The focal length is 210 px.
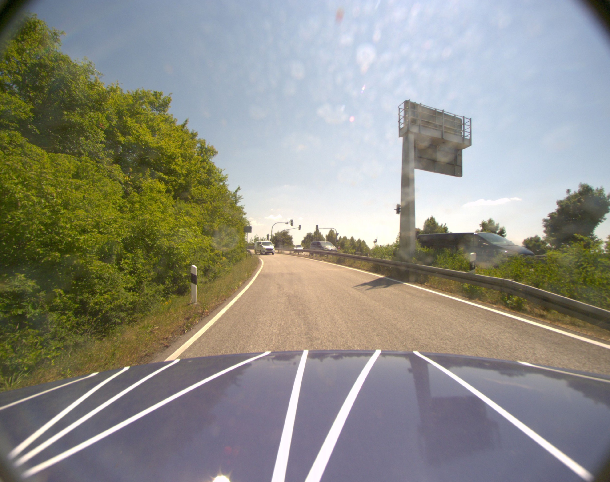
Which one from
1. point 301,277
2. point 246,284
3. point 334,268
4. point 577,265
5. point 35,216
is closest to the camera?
point 35,216

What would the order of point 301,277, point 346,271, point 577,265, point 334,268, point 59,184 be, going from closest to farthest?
1. point 59,184
2. point 577,265
3. point 301,277
4. point 346,271
5. point 334,268

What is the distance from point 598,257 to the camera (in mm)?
5242

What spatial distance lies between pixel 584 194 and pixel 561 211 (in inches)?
88.2

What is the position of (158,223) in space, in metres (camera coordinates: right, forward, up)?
(-3.81, 5.50, 0.51)

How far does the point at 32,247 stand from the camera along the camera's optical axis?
3.14m

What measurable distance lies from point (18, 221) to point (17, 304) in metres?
1.29

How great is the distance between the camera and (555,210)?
22.9 meters

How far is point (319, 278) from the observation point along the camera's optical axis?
10084mm

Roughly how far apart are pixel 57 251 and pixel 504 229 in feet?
170

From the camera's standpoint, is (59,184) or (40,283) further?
(59,184)

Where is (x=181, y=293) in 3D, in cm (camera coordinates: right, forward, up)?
(-423, 727, -169)

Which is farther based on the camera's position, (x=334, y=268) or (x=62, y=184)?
(x=334, y=268)

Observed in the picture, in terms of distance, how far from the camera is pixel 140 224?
5267mm

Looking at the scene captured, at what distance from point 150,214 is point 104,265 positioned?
156cm

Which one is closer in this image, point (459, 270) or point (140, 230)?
point (140, 230)

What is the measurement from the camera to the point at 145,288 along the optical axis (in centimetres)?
516

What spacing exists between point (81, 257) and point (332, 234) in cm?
7209

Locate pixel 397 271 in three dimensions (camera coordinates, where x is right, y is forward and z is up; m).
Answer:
(3.88, 9.10, -1.18)

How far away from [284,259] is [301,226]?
36.1m

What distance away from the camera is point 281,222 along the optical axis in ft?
135

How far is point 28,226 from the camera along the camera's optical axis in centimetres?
303

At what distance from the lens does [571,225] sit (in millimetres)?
22189
